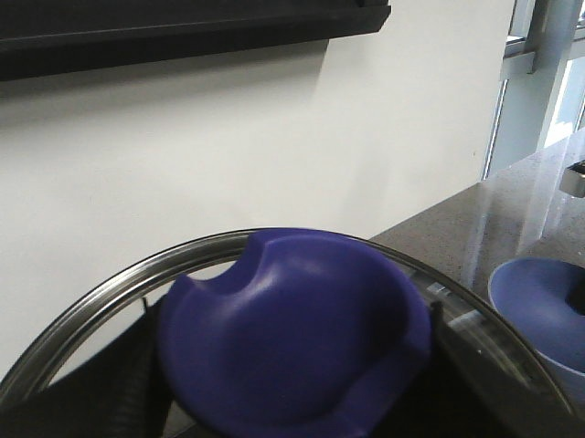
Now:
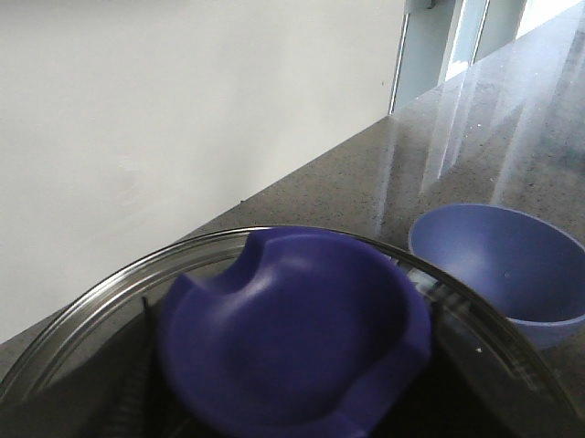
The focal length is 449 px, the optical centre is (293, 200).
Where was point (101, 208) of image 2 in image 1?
hidden
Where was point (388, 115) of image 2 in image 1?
[480, 182]
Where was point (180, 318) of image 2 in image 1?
on the gripper
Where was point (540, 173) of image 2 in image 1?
out of view
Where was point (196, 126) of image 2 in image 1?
[308, 191]
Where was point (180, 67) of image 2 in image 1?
[302, 147]
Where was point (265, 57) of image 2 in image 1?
[368, 136]
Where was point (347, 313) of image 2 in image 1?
moved
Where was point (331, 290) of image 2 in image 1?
moved
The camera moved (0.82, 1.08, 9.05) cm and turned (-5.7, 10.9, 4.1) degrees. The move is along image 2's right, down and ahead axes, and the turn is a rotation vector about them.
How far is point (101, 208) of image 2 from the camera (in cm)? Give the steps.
Match in image 1: hidden, so can't triangulate
Depth ≈ 39.0 cm
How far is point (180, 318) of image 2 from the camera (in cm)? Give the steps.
Match in image 1: it moves with the camera, so can't triangulate
Depth ≈ 10.1 cm
